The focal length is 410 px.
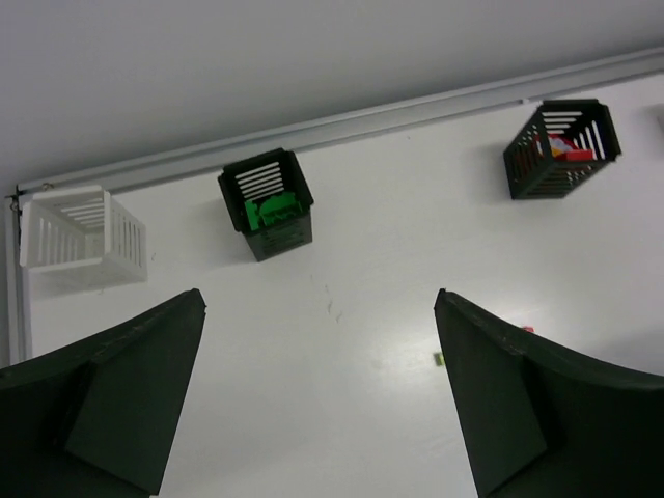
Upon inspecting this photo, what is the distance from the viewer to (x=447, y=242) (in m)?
0.527

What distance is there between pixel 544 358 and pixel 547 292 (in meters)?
0.485

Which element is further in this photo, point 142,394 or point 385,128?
point 385,128

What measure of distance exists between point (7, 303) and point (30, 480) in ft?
1.828

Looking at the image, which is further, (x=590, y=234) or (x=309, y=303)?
(x=590, y=234)

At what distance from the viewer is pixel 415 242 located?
52.6 centimetres

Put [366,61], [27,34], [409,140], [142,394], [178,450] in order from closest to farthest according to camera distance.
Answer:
[142,394] < [27,34] < [178,450] < [366,61] < [409,140]

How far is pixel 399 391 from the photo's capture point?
469 millimetres

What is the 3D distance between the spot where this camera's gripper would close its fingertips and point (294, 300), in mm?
355

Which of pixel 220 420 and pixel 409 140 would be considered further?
pixel 409 140

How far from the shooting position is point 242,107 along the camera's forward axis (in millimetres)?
545

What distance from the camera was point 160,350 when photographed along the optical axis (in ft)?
0.375

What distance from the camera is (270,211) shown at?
494 mm

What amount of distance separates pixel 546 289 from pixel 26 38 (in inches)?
24.57

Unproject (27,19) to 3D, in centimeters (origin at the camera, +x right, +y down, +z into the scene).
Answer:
(-27.7, -20.7, 36.3)

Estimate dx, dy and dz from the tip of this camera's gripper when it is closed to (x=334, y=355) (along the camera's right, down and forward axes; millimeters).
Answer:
(5, 106, 331)

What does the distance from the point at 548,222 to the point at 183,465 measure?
1.757 ft

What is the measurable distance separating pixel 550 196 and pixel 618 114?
0.630 feet

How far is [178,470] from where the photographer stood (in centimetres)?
43.7

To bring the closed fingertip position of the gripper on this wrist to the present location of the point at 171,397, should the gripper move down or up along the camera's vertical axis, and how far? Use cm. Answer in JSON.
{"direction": "down", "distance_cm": 2.6}

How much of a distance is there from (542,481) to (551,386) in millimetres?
21

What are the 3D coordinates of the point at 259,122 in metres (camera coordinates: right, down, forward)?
(-0.110, -0.182, 0.585)

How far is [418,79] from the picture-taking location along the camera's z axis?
58.6 centimetres

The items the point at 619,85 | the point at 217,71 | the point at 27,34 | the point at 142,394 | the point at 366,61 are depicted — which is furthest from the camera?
the point at 619,85

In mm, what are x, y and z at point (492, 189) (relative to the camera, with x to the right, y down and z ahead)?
(213, -82, 553)

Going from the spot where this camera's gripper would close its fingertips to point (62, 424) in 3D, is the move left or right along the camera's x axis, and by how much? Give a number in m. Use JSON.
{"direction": "left", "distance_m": 0.044}

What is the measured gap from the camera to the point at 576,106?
477 mm
